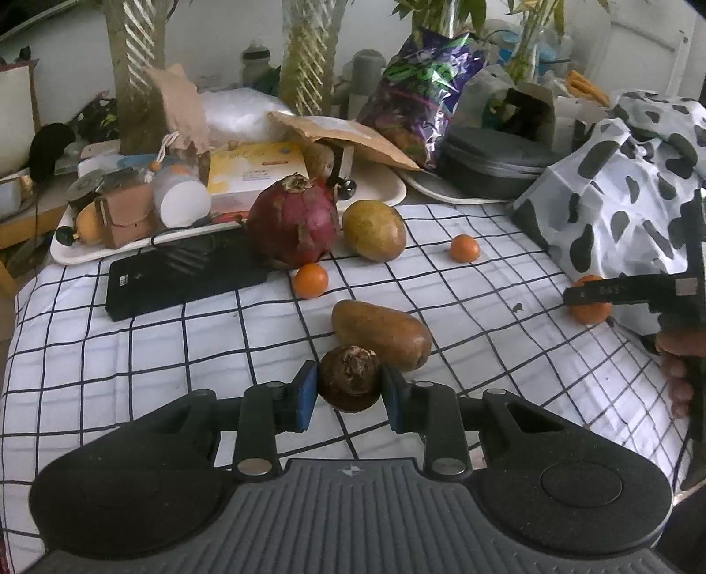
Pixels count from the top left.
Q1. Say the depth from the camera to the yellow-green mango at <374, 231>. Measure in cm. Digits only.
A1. 27.9

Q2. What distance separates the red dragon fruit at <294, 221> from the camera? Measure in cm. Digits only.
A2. 24.0

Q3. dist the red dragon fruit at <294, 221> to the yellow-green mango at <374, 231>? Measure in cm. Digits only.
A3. 7.4

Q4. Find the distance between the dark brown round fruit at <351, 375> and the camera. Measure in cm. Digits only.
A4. 14.1

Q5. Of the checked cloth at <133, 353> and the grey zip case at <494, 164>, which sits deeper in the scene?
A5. grey zip case

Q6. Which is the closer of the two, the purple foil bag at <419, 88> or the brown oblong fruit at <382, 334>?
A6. brown oblong fruit

